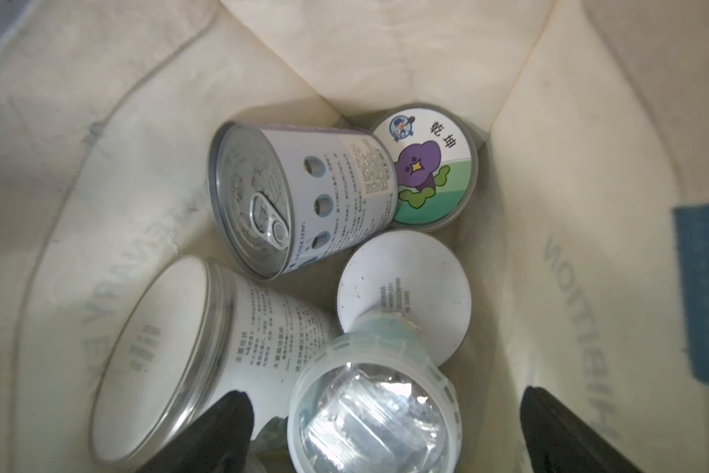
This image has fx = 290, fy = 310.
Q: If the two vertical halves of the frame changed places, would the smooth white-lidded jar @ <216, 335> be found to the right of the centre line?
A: yes
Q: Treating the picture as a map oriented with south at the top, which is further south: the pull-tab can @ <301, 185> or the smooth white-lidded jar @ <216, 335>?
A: the pull-tab can
